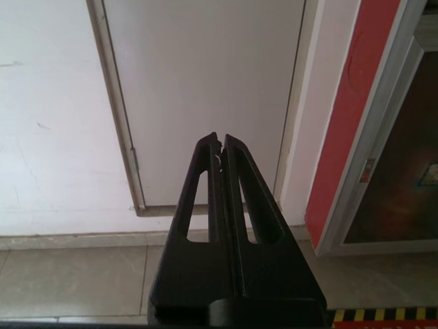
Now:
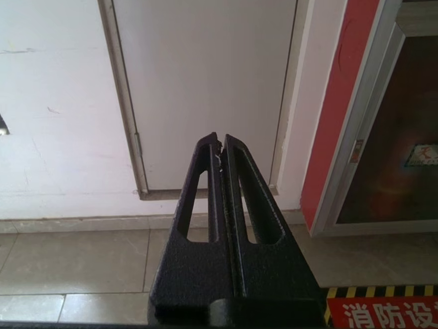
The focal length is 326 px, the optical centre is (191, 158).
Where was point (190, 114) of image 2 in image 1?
[189, 129]
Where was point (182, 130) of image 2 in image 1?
[181, 145]
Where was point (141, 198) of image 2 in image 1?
[138, 214]
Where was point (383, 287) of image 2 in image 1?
[393, 309]
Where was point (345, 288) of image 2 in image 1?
[353, 310]
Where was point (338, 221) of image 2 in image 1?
[346, 241]
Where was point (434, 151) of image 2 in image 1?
out of view
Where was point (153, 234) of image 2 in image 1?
[151, 251]
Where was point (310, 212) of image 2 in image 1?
[316, 229]
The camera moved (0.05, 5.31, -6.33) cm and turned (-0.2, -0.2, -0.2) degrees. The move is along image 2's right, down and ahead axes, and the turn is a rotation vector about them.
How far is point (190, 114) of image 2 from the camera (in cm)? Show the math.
In image 1: (189, 129)
Lens distortion: small
Without the rotation = (189, 129) rotated by (0.2, 0.2, 0.2) degrees = (190, 128)
Parallax in y = 128 - 114 = 14 px
Pixels from centre = 128 - 158 = -30 px
Depth = (focal length * move down - pixels from centre * move ahead) / parallax = (326 * 5.31 - (-30) * (-6.33)) / 14 = (1731.06 - 189.9) / 14 = 1541.16 / 14 = 110.1 cm
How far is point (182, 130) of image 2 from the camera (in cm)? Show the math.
In image 1: (181, 145)
Lens distortion: small
Without the rotation = (181, 145) rotated by (0.2, 0.2, 0.2) degrees = (182, 144)
Parallax in y = 144 - 130 = 14 px
Pixels from centre = 144 - 158 = -14 px
Depth = (focal length * move down - pixels from centre * move ahead) / parallax = (326 * 5.31 - (-14) * (-6.33)) / 14 = (1731.06 - 88.62) / 14 = 1642.44 / 14 = 117.3 cm
